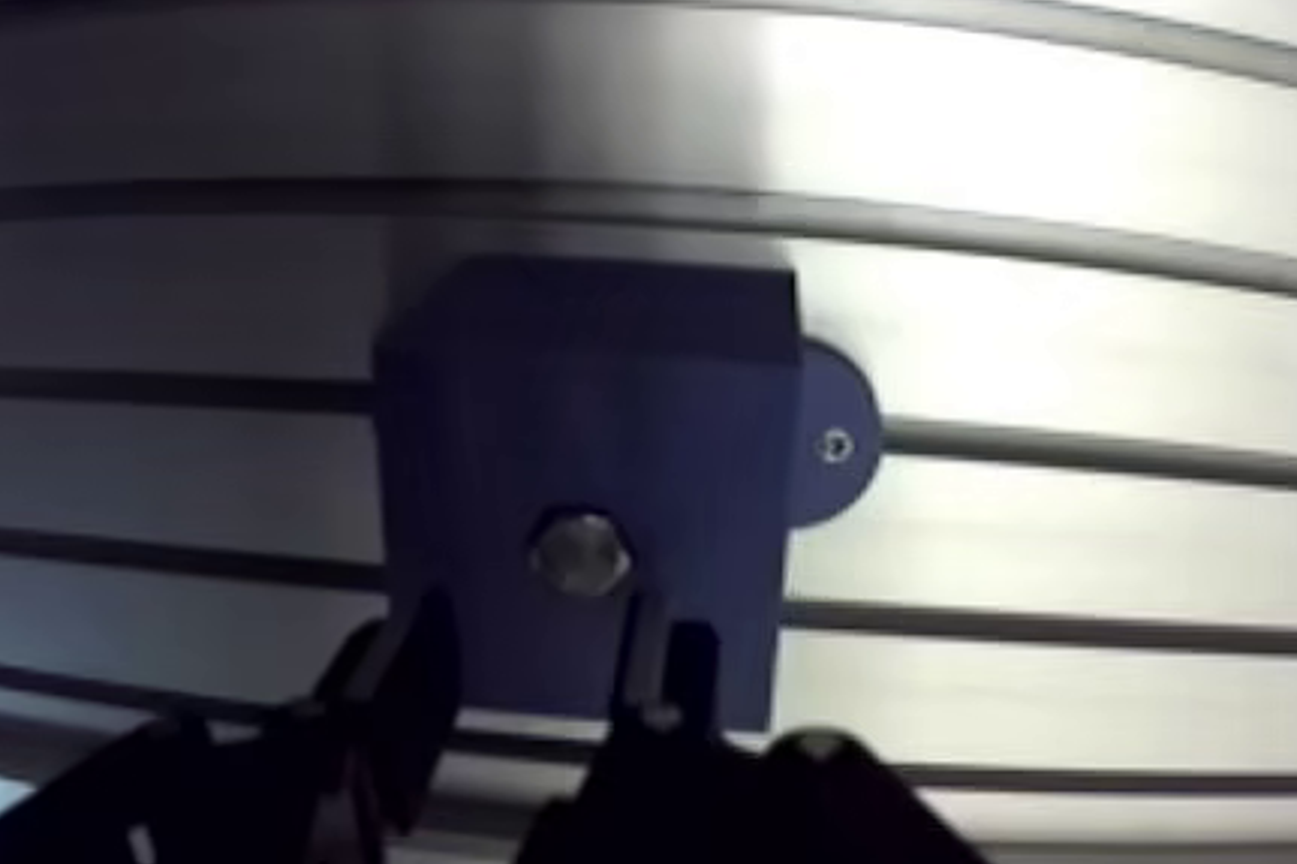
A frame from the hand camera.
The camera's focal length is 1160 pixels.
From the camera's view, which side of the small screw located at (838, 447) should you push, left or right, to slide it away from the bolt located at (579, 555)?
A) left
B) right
A
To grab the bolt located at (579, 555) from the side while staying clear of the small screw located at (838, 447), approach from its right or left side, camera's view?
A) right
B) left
B
